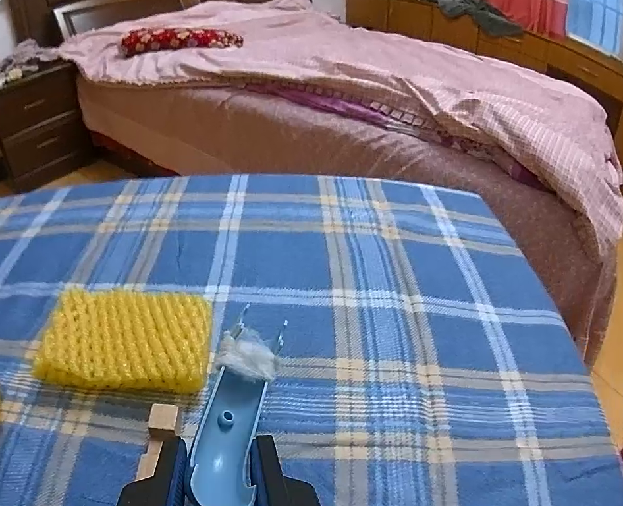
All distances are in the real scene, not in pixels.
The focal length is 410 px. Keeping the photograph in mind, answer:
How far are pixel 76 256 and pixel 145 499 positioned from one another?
200 millimetres

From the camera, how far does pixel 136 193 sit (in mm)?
295

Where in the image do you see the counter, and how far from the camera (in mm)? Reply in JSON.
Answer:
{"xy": [396, 302], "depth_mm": 213}

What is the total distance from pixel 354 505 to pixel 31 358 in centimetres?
16.5

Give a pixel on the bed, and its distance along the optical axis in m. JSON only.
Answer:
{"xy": [362, 89], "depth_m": 0.817}

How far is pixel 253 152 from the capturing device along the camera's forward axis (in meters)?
0.977

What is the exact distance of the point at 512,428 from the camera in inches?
6.14

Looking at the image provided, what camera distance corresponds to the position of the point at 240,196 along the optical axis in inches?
11.59

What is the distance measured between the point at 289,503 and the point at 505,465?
0.113 m

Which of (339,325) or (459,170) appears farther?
(459,170)

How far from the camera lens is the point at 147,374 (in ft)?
0.484

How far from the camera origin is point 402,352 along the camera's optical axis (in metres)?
0.186

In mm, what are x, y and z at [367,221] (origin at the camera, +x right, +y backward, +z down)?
(38, -275, -22)

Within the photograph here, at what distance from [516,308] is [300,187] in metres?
0.176

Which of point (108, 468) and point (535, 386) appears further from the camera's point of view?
point (535, 386)

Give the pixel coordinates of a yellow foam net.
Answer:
[125, 337]

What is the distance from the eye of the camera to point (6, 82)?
121.8 centimetres

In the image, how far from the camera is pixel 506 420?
15.9 cm

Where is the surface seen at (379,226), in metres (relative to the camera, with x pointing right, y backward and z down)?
(0.045, -0.272, -0.019)

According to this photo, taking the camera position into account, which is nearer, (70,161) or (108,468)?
(108,468)
